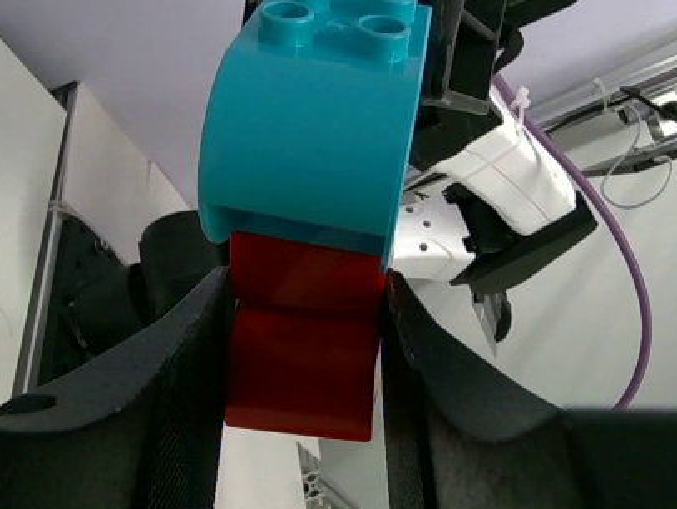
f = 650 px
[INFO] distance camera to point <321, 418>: 125 mm
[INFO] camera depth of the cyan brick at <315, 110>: 96 mm
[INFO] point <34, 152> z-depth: 557 mm
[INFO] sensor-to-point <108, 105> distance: 706 mm
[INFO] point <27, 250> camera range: 501 mm
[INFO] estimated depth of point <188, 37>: 664 mm
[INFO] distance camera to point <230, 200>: 102 mm
